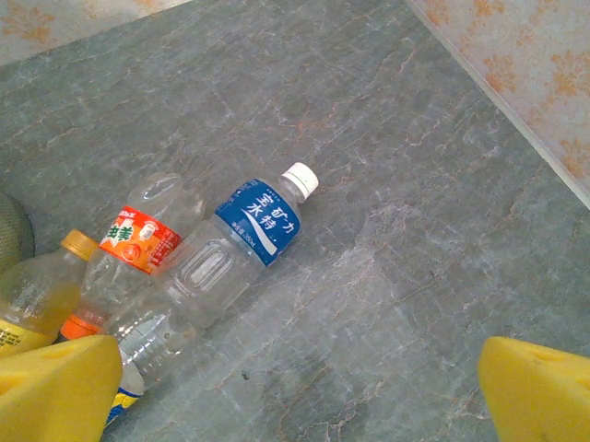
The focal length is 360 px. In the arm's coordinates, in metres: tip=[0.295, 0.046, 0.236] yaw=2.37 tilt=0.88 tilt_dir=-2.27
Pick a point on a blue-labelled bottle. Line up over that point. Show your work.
Blue-labelled bottle: at (241, 241)
Going straight down, the gripper lands at: (322, 370)
Error right in the picture ≈ -0.059 m
Error up in the picture ≈ 0.093 m
Picture right, in the arm's axes = (cos(yaw), sin(yaw)) = (cos(2.37), sin(2.37)) = (-0.717, 0.697)
Picture up, in the arm's axes = (-sin(yaw), cos(yaw)) = (-0.697, -0.717)
Move = error right · picture right + error up · picture up = -0.059 · (-0.717, 0.697) + 0.093 · (-0.697, -0.717) = (-0.023, -0.108) m
Goal = tip + move = (0.295, 0.046) + (-0.023, -0.108) = (0.272, -0.062) m
Distance to move = √((-0.023)² + (-0.108)²) = 0.110 m
Already lined up (within 0.02 m)? 0.110 ≥ 0.02, so no
